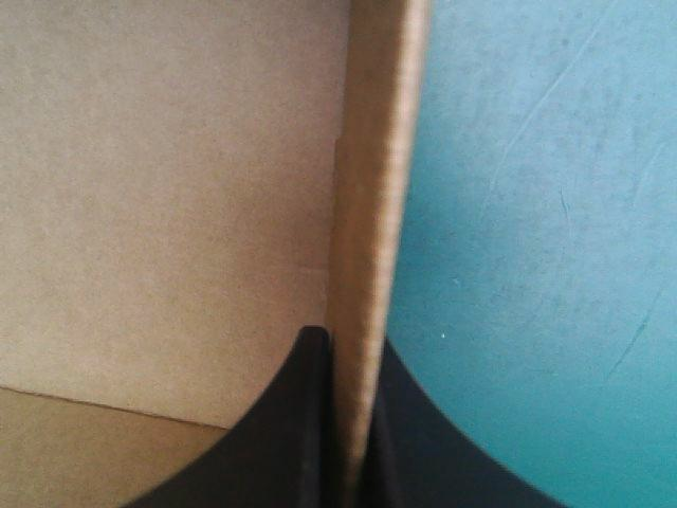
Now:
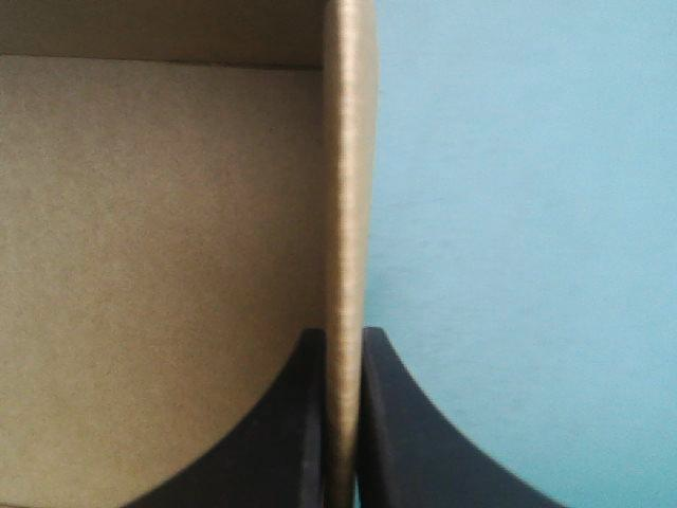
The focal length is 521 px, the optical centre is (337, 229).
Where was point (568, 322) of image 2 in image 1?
out of view
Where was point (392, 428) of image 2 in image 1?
on the gripper
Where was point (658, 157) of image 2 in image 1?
out of view
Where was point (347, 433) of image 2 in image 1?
moved
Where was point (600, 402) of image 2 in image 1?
out of view
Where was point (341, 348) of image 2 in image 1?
moved
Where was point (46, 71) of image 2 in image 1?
out of view
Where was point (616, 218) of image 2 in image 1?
out of view
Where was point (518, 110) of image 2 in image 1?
out of view
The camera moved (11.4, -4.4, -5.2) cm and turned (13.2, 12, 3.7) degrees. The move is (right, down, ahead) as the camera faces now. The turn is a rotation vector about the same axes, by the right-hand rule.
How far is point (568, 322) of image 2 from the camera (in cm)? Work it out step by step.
Match in image 1: out of view, so can't triangulate
Estimated depth: about 26.6 cm
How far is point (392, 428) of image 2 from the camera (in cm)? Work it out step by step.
Match in image 1: it moves with the camera, so can't triangulate
Estimated depth: about 7.9 cm
